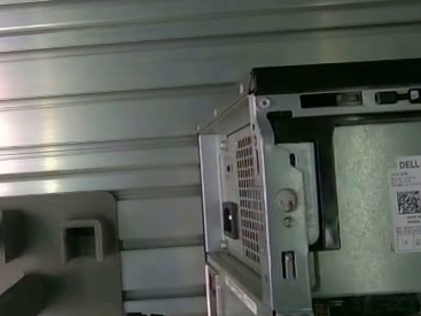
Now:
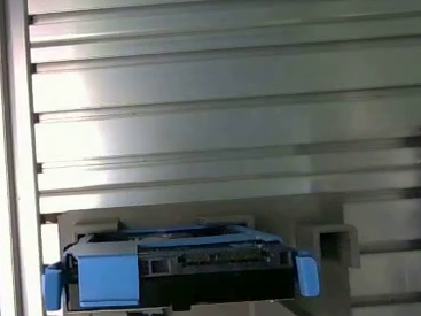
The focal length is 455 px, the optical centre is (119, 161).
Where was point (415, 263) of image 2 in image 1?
[185, 259]
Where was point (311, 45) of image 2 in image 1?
[93, 48]
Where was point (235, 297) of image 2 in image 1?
out of view
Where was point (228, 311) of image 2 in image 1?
hidden
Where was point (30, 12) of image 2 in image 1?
out of view
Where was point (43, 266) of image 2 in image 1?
out of view
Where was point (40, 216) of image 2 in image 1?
out of view
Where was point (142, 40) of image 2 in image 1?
out of view
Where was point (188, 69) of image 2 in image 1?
out of view
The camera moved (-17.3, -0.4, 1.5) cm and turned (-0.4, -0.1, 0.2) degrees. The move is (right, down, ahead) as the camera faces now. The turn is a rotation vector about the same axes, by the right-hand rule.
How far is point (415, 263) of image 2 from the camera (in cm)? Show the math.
Same point in image 1: (185, 259)
Lens distortion: too large to triangulate
Depth by eye: about 34.6 cm
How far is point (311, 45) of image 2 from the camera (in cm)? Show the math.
Same point in image 1: (93, 48)
Lens distortion: small
Corrected for the turn = (93, 48) rotated by (0.4, 0.1, -0.2) degrees = (93, 45)
Disparity in x = 93 - 311 = -218 px
Pixels from centre = 93 - 119 = -26 px
Depth = (focal length * move right - pixels from centre * move ahead) / disparity = (455 * (-17.3) - (-26) * 1.5) / (-218) = (-7871.5 - (-39)) / (-218) = -7832.5 / (-218) = 35.9 cm
